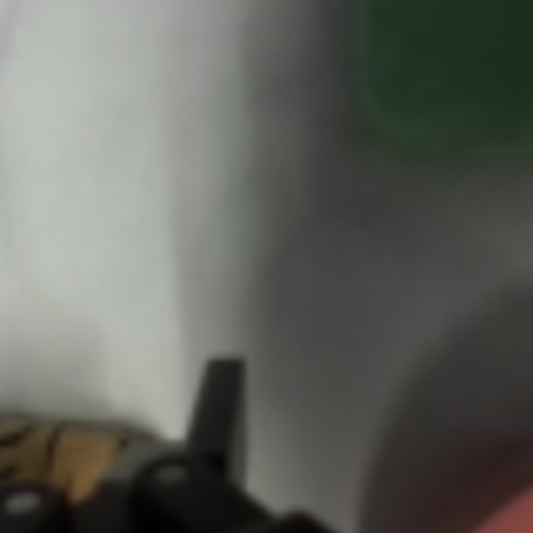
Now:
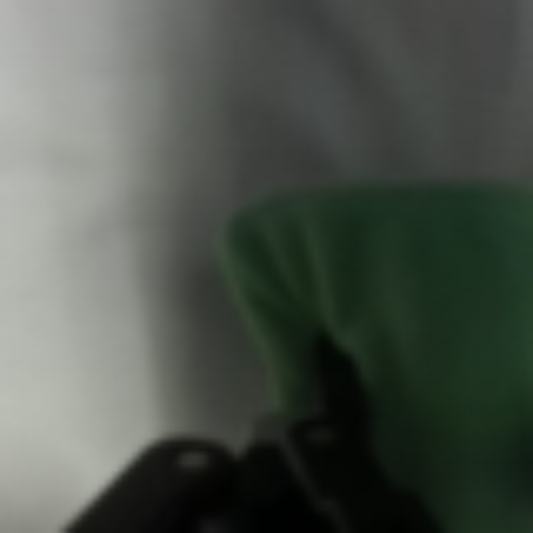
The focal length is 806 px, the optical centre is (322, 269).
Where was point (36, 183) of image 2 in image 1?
[72, 70]
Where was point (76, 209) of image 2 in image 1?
[106, 95]
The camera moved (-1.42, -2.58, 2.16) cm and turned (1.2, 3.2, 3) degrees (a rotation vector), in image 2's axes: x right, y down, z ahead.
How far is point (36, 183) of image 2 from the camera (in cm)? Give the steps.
Match in image 1: (72, 70)
Lens distortion: small
Without the rotation = (72, 70) rotated by (-1.2, -3.2, -3) degrees = (13, 99)
Disparity in y = 99 - 183 = -84 px
Pixels from centre = 99 - 269 = -170 px
Depth = (focal length × move down - pixels from centre × move ahead) / disparity = (806 × (-2.58) - (-170) × 2.16) / (-84) = (-2079.48 - (-367.2)) / (-84) = -1712.28 / (-84) = 20.4 cm
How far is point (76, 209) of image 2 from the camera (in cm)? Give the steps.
Match in image 1: (106, 95)
Lens distortion: small
Without the rotation = (106, 95) rotated by (-1.2, -3.2, -3) degrees = (49, 123)
Disparity in y = 123 - 209 = -86 px
Pixels from centre = 123 - 269 = -146 px
Depth = (focal length × move down - pixels from centre × move ahead) / disparity = (806 × (-2.58) - (-146) × 2.16) / (-86) = (-2079.48 - (-315.36)) / (-86) = -1764.12 / (-86) = 20.5 cm
